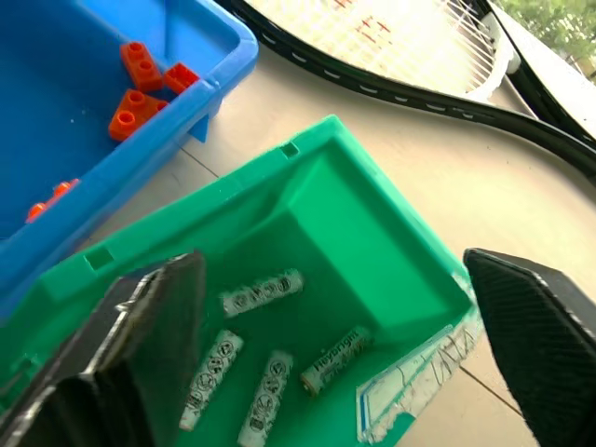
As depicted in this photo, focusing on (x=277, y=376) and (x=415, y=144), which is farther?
(x=415, y=144)

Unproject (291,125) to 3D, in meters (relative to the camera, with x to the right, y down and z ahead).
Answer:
(-0.003, -0.070, 0.258)

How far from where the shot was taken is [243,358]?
7.75 inches

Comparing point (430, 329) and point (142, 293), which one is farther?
point (430, 329)

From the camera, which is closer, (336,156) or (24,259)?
(24,259)

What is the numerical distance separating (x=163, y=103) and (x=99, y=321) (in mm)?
183

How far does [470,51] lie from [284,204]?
26.4 centimetres

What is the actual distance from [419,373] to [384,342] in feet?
0.216

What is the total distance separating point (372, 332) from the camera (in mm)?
220

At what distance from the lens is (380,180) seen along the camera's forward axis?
0.176 m

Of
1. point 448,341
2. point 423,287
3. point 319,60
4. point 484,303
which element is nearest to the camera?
point 484,303

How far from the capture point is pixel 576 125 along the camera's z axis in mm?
336

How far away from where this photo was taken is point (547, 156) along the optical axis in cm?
33.6

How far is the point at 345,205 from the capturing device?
194mm

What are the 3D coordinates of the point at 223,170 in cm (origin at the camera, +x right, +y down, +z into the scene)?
(-4.4, -3.4, 22.9)

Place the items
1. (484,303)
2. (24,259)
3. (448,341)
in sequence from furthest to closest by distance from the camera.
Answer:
(448,341), (24,259), (484,303)

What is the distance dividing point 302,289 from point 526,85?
0.303 m

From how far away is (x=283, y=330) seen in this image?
0.208m

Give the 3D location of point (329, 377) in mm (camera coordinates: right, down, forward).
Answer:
(19, 84, 201)

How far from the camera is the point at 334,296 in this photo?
224 mm

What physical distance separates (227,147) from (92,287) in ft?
0.438

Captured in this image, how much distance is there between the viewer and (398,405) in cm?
13.9

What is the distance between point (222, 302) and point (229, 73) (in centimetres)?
12.2
